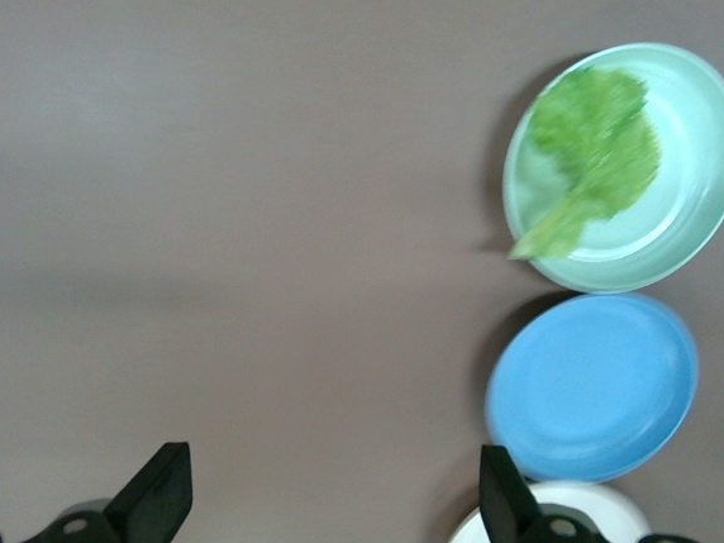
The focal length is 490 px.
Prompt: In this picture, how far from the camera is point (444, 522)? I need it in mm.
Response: ~517 millimeters

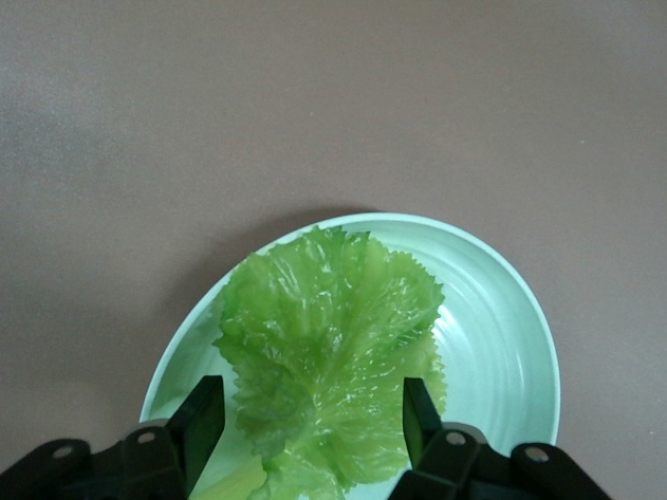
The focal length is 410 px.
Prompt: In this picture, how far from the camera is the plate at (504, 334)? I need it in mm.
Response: ~203 millimeters

